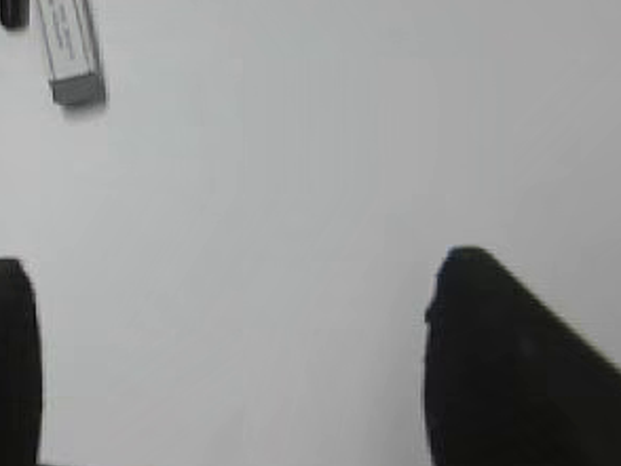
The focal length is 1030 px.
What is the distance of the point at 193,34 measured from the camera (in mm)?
331

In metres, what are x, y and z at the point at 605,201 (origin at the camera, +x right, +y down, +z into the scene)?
(0.091, -0.010, 0.328)

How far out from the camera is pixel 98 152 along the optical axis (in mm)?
324

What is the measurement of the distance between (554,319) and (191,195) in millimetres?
227

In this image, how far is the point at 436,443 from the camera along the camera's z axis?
12.1cm

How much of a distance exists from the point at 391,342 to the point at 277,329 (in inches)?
1.35

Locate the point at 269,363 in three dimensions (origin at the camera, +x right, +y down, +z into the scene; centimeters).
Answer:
(-1.2, 3.9, 31.5)

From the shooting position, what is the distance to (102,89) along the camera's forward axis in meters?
0.327

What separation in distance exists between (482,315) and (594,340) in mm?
229

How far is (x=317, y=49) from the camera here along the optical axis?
13.08 inches

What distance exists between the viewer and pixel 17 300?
107mm

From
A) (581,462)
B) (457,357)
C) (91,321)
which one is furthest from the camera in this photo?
(91,321)

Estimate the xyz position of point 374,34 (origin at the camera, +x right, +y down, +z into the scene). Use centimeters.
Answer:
(2.1, -6.5, 33.4)

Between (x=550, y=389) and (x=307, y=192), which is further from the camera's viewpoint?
(x=307, y=192)

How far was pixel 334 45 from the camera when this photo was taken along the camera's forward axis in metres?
0.333

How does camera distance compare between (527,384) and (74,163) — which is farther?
(74,163)

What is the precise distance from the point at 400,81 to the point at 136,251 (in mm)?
100

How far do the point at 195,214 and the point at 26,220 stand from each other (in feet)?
0.172

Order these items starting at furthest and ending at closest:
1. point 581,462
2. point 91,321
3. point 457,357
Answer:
point 91,321 > point 457,357 > point 581,462

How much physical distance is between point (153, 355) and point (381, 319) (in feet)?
0.228

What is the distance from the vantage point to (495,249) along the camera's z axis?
1.064 feet

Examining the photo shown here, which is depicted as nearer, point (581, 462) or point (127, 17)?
point (581, 462)

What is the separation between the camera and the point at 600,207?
1.077 feet
